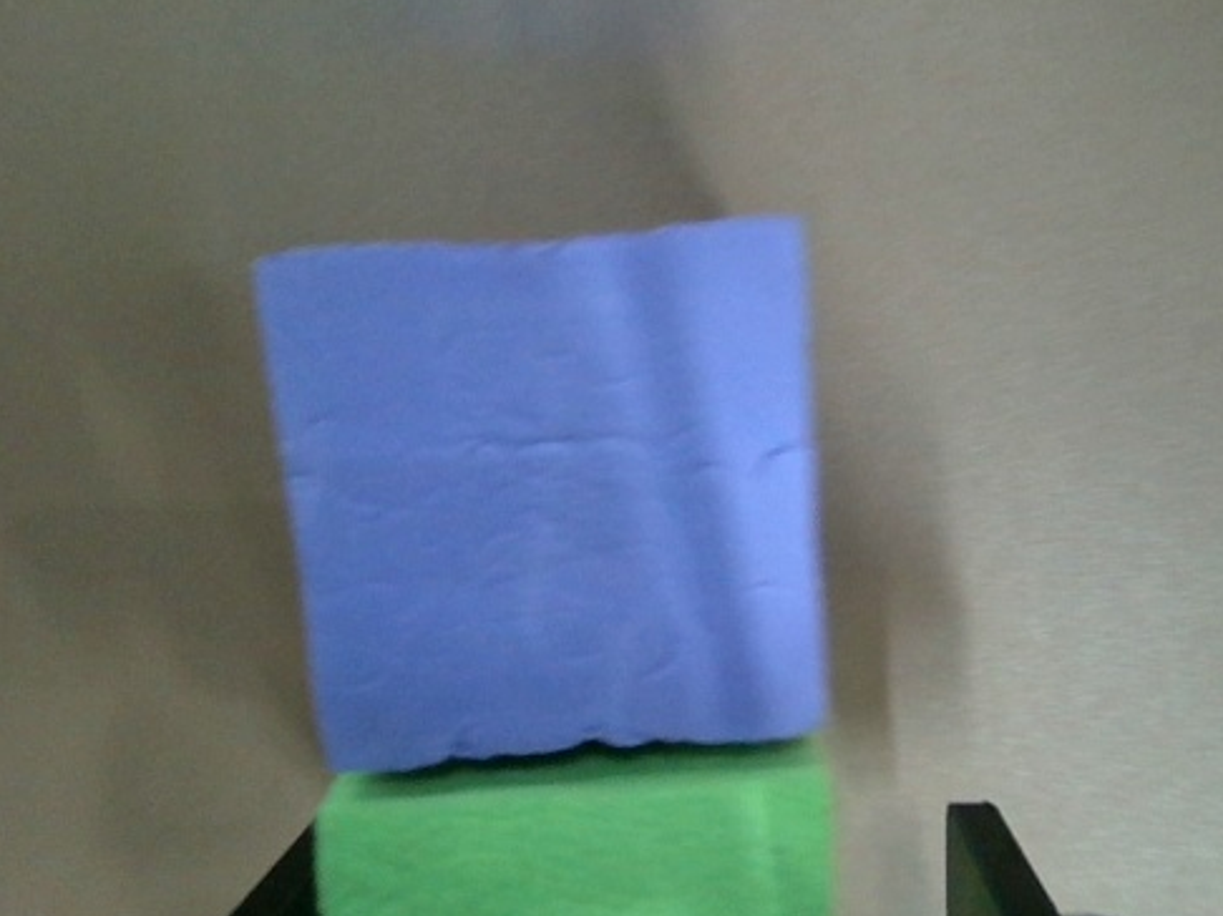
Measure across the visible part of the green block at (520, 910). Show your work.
Real size ~ 6.1 cm
Edge pixels: (324, 915), (829, 904)
Size in pixels = sqrt((829 - 324)**2 + (915 - 904)**2) = 505 px
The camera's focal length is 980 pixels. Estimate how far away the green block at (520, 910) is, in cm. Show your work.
Depth = focal length * real size / size in pixels = 980 * 6.1 / 505 = 11.8 cm
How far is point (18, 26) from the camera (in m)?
0.165
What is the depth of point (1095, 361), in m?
0.165
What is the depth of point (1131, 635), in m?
0.170
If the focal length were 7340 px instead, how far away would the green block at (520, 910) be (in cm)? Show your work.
Depth = focal length * real size / size in pixels = 7340 * 6.1 / 505 = 88.7 cm
